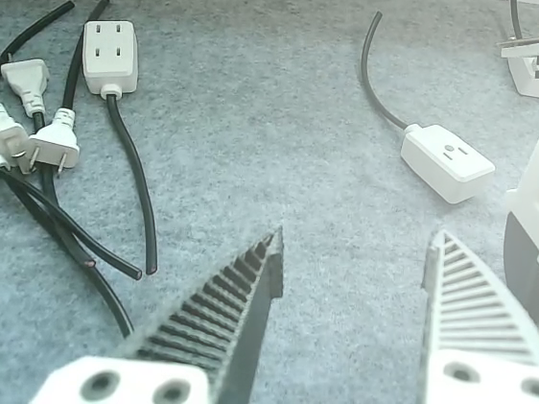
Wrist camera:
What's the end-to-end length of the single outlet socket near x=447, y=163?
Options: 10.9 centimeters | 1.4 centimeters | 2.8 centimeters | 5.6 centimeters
5.6 centimeters
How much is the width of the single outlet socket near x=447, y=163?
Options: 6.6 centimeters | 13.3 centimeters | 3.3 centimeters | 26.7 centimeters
3.3 centimeters
